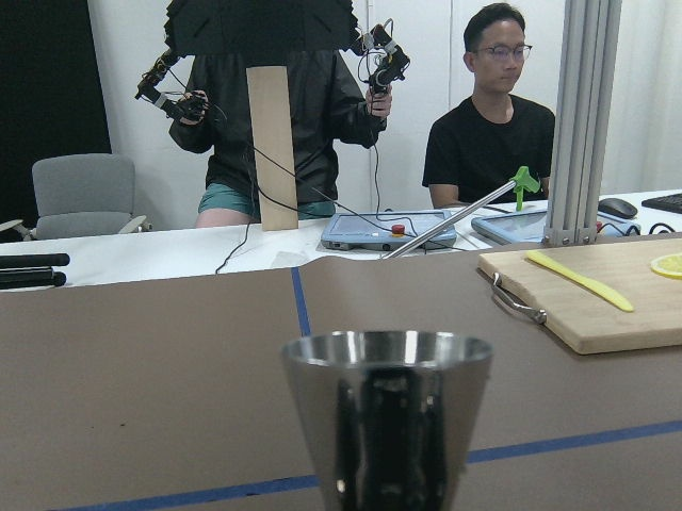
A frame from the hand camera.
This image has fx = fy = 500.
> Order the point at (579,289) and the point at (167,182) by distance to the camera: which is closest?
The point at (579,289)
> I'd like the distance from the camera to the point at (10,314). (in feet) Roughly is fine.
About 2 feet
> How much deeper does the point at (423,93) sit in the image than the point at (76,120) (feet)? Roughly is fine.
About 1 foot
